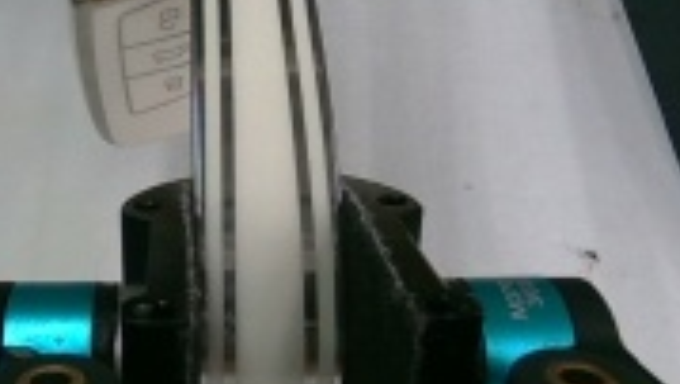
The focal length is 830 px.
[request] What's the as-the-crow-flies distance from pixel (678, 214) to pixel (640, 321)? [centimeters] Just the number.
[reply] 4.7
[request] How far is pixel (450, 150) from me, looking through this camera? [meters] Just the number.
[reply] 0.296
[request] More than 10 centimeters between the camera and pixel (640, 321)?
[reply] yes
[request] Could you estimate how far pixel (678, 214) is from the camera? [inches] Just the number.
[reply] 12.0
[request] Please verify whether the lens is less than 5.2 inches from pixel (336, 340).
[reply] yes
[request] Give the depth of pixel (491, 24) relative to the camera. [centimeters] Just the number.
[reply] 33.5
